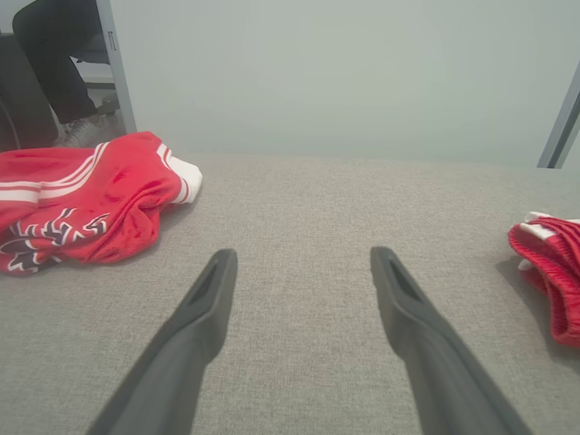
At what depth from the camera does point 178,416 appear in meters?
0.064

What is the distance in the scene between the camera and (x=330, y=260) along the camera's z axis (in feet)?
0.890

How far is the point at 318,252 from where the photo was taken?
0.281 meters

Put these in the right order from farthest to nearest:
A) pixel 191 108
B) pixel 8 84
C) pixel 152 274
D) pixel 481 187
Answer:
pixel 8 84
pixel 191 108
pixel 481 187
pixel 152 274

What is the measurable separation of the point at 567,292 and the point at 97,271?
33.0cm

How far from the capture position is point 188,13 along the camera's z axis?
67.4 cm

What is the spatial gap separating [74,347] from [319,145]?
658 mm

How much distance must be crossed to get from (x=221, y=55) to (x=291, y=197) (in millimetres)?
483

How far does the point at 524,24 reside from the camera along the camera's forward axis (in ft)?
2.054

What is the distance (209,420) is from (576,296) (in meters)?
0.226

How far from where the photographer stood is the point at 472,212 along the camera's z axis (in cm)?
33.5

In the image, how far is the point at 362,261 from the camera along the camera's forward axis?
27.1cm

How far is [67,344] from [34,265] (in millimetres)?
84

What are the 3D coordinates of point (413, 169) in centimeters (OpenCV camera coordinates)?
(16.7, -6.5, 44.9)

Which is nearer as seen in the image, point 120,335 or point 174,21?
point 120,335

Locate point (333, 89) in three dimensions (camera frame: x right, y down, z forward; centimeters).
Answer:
(9.2, -27.1, 72.2)

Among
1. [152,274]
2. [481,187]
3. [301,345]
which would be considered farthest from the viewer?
[481,187]

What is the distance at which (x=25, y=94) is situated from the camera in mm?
1306

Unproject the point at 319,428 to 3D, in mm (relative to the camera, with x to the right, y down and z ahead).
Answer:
(15, 113, 172)

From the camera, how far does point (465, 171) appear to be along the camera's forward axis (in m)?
0.446

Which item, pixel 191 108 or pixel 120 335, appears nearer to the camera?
pixel 120 335

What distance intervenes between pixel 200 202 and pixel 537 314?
1.022ft

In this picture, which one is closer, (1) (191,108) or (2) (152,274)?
(2) (152,274)
